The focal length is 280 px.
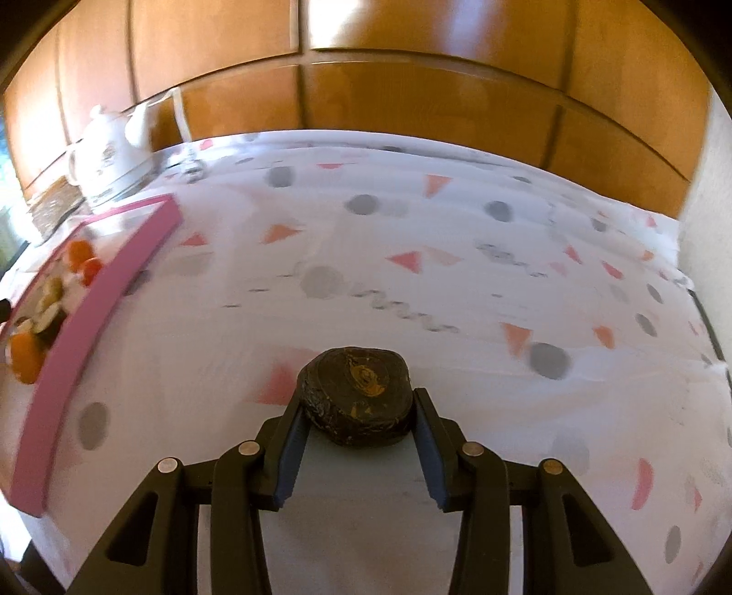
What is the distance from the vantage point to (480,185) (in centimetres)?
24.4

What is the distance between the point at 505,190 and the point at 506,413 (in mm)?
230

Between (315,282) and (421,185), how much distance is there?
157 mm

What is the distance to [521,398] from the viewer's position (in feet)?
0.42

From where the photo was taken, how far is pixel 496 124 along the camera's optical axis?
0.30 metres

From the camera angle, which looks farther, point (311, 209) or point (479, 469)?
point (311, 209)

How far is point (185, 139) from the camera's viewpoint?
26.8 centimetres

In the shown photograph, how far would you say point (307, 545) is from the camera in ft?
0.27

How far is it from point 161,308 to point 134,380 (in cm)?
5.5

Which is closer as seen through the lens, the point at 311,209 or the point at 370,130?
the point at 311,209

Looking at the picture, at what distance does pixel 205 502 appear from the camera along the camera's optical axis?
0.202 ft

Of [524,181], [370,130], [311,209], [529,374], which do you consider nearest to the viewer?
[529,374]

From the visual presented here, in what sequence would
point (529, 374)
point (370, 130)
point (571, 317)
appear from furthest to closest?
point (370, 130) → point (571, 317) → point (529, 374)

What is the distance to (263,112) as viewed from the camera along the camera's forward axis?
0.34 metres

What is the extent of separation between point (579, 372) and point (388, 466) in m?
0.14

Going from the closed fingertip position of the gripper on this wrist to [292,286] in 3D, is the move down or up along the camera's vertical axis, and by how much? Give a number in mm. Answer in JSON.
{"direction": "up", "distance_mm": 58}

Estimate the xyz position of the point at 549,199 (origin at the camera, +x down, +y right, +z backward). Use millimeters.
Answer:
(-130, 204, -233)

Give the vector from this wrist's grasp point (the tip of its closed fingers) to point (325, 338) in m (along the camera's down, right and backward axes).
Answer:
(-0.026, -0.020, -0.023)

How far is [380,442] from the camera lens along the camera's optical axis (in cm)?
9.9

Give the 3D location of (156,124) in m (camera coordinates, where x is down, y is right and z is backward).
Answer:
(-0.390, -0.407, -0.345)

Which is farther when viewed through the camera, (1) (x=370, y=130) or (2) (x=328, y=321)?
(1) (x=370, y=130)

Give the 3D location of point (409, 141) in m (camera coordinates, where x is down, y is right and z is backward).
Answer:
(-0.254, 0.070, -0.340)

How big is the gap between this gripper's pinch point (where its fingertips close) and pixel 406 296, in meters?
0.07

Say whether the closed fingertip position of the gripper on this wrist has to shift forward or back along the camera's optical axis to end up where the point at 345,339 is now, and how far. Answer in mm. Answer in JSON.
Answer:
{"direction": "forward", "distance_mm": 23}

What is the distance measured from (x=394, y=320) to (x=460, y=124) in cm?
34.6

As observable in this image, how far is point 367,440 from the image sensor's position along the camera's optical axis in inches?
3.84

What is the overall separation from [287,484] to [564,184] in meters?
0.49
